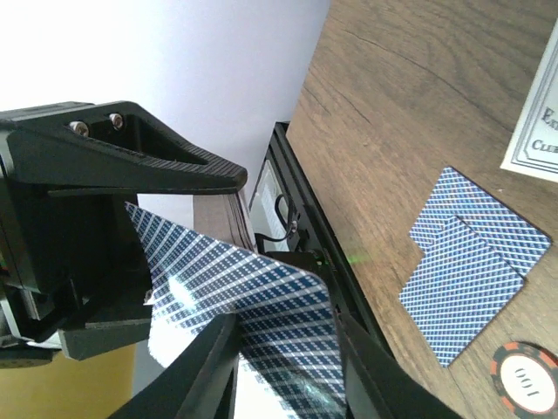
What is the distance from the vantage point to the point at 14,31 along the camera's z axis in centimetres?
42.4

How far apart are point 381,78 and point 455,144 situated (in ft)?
0.388

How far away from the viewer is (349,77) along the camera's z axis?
1.224ft

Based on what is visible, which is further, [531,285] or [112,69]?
[112,69]

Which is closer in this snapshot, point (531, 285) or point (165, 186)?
point (165, 186)

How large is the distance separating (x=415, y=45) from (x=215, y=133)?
37.3 cm

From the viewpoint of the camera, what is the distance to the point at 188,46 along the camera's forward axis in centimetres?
48.1

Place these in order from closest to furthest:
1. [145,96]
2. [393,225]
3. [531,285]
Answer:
[531,285]
[393,225]
[145,96]

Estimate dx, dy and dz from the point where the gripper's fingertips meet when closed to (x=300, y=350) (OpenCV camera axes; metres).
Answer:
(0.004, 0.000, -0.013)

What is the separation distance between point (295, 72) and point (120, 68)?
0.850ft

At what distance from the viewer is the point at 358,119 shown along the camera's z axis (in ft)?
1.148

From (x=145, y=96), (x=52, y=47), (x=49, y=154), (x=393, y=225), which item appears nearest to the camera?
(x=49, y=154)

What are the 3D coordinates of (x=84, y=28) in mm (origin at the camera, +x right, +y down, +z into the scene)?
(-251, -235, 438)

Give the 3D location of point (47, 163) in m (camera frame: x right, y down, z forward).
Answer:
(-0.078, -0.015, 0.114)

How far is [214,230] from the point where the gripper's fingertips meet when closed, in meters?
0.035

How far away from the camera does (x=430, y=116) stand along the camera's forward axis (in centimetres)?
25.8

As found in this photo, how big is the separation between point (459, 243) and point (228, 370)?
7.67 inches

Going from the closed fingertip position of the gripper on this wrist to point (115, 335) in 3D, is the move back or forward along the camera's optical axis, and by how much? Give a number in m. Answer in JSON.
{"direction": "forward", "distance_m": 0.052}

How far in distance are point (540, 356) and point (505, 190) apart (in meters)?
0.090

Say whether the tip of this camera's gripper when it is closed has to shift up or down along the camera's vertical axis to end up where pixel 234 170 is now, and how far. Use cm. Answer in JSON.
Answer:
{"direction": "up", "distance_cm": 4.9}

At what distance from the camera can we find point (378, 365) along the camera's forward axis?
64 mm

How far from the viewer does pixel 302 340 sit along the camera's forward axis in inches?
3.18

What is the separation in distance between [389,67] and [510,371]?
0.828 feet

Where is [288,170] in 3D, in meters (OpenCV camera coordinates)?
(0.016, -0.059, 0.517)

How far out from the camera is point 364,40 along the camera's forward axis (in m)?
0.349

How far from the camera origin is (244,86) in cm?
53.8
